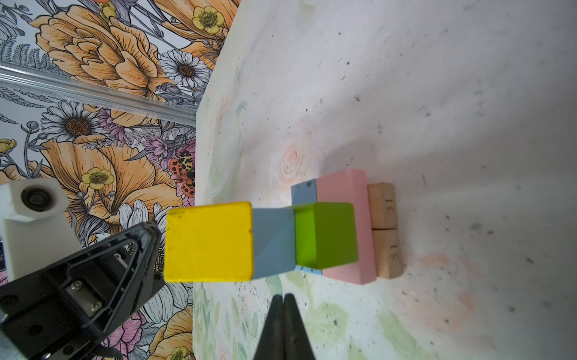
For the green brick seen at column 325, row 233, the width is 33 mm.
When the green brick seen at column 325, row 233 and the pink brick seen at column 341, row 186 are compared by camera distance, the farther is the pink brick.
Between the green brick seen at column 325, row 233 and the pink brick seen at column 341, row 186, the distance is 33 mm.
